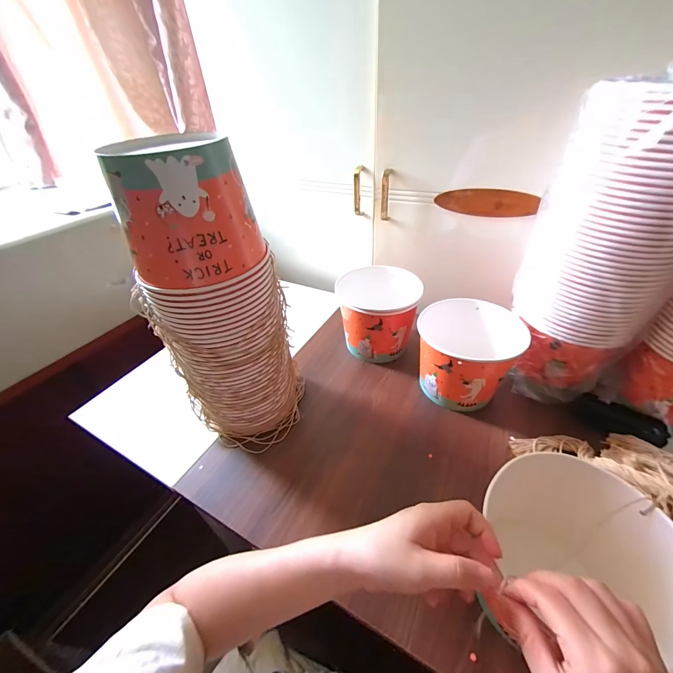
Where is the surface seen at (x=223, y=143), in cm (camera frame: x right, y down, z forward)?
(-12.2, -20.8, 33.4)

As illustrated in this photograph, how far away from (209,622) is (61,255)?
0.796 meters

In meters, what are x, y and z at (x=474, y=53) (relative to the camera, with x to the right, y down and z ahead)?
(0.239, -0.488, 0.534)

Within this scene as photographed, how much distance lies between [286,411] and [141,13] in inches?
53.40

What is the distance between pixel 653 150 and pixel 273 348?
48.1 centimetres

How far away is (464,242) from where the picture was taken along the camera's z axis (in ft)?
2.850

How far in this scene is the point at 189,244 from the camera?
33.1 cm

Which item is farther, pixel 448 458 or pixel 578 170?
pixel 448 458

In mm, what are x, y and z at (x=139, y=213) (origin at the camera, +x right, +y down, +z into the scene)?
(-199, -125, 313)

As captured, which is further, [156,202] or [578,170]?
[578,170]

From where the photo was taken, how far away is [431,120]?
608 mm

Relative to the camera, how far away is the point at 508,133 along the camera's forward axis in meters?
0.596

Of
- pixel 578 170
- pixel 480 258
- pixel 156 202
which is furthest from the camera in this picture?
pixel 480 258

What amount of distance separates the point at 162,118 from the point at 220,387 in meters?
1.135

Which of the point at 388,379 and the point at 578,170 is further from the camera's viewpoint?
the point at 388,379

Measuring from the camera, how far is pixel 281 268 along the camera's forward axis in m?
1.064

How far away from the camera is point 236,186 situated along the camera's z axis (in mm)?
344

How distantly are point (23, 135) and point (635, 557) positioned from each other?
1999 millimetres

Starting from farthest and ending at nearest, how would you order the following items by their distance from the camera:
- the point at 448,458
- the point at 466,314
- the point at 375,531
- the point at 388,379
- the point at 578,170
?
the point at 388,379, the point at 466,314, the point at 448,458, the point at 578,170, the point at 375,531

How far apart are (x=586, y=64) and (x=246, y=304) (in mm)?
655

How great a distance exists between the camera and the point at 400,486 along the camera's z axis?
0.444 m

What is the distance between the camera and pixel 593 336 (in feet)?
1.455

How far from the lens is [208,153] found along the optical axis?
315 mm
